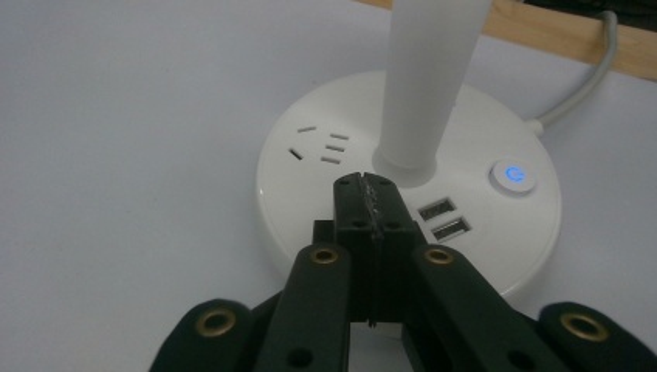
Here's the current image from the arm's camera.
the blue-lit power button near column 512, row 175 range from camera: 12 cm
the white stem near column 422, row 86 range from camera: 9 cm
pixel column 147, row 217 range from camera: 15 cm
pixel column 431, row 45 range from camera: 8 cm
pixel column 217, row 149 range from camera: 17 cm
